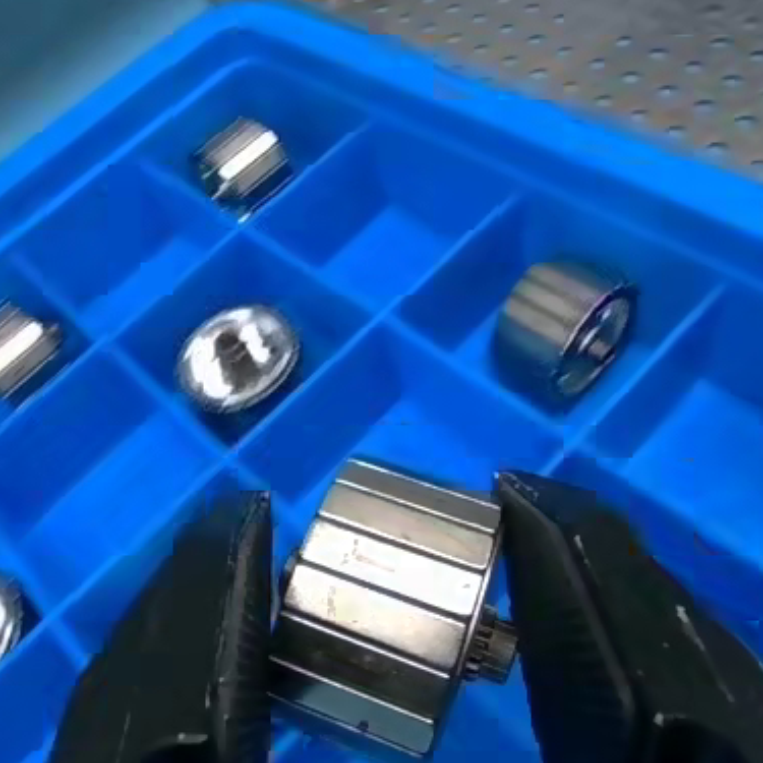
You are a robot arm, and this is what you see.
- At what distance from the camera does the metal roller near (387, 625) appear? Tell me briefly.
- Looks like 8.8 centimeters.
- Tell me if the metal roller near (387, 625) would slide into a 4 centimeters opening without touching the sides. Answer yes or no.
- yes
